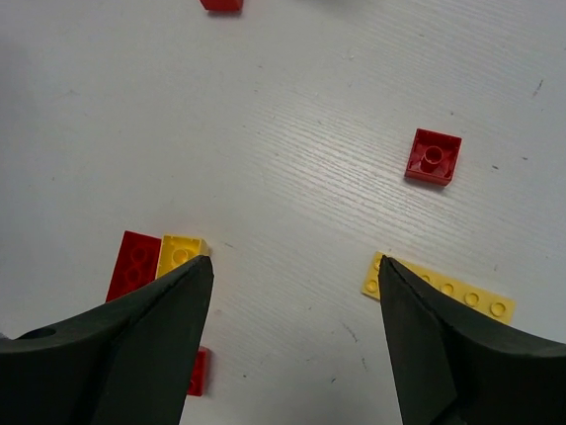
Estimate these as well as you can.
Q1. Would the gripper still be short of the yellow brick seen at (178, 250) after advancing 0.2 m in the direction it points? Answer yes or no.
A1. no

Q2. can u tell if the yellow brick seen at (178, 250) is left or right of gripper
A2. left

